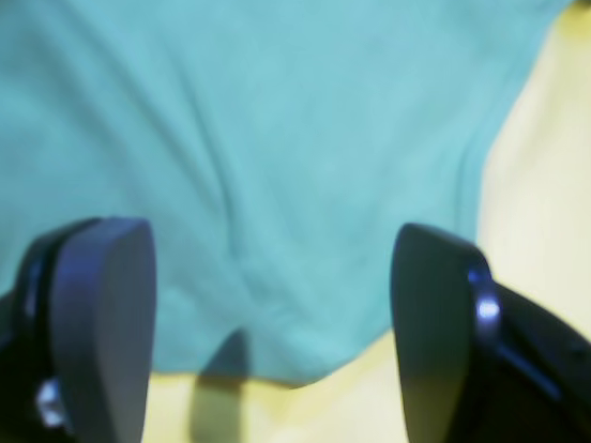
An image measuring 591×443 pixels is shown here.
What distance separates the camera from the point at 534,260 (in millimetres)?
311

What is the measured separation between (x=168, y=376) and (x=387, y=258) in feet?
0.345

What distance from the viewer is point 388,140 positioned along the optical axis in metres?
0.245

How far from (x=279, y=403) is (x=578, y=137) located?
0.836ft

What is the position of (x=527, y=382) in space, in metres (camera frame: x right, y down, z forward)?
(0.029, 0.020, 0.074)

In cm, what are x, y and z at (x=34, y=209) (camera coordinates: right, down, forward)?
(-7.0, -0.3, 15.5)

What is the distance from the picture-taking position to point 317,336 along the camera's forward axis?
0.689 ft

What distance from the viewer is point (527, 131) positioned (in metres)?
0.317

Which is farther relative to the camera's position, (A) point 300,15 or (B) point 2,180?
(A) point 300,15

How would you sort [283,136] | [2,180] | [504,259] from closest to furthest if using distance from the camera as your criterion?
[2,180] < [283,136] < [504,259]

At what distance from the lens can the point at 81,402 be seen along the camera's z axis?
0.270 ft

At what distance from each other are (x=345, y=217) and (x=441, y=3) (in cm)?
11.9

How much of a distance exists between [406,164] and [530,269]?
0.105 m

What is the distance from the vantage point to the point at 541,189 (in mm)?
322

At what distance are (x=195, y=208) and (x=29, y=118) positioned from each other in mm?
53

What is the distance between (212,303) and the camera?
0.184 m

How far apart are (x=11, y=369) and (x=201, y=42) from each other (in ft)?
0.467

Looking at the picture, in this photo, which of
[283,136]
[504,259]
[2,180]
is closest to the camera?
[2,180]

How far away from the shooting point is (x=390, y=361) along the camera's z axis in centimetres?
23.6

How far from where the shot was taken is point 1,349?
7.3 cm

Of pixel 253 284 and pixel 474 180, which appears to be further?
pixel 474 180

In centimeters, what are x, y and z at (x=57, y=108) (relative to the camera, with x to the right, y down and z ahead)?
(-6.6, -3.1, 16.2)

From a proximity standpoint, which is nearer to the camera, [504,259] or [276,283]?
[276,283]
